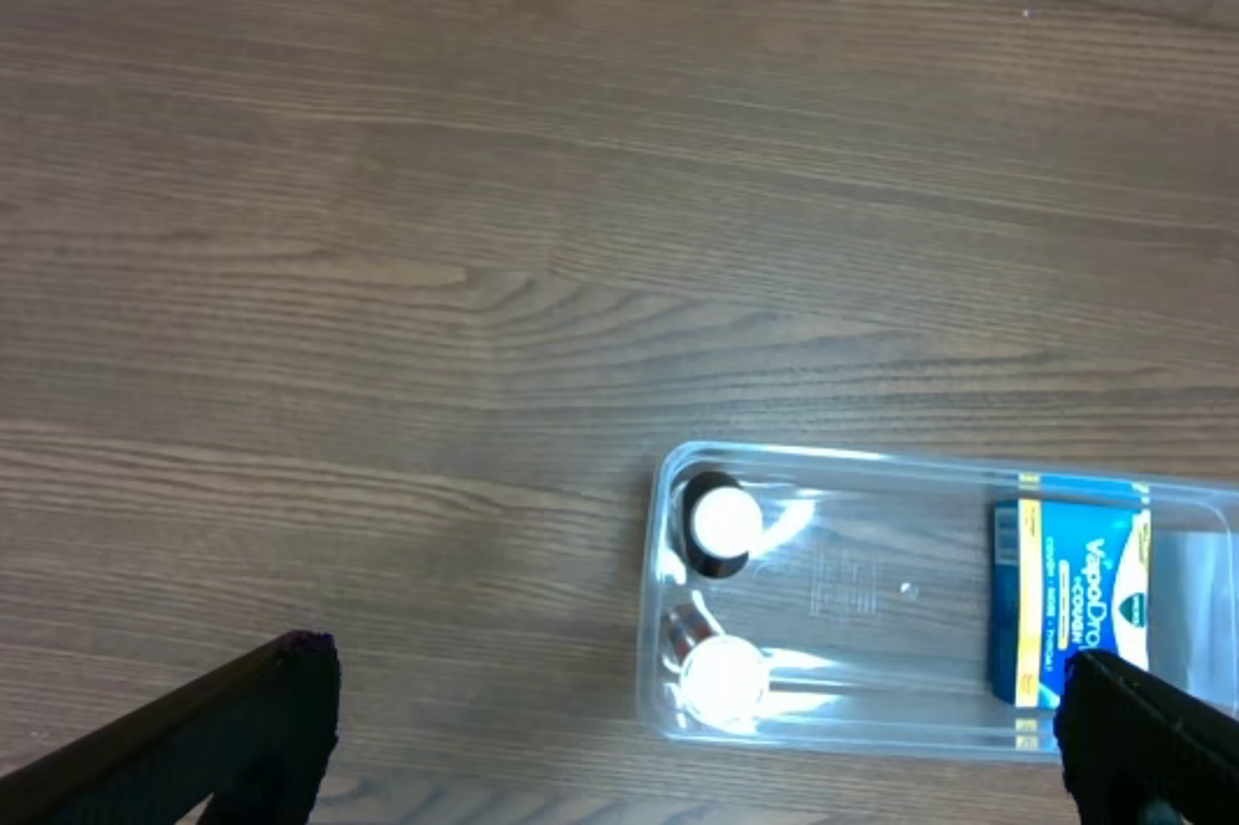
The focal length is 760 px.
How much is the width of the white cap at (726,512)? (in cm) 3.0
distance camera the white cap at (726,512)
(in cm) 32.1
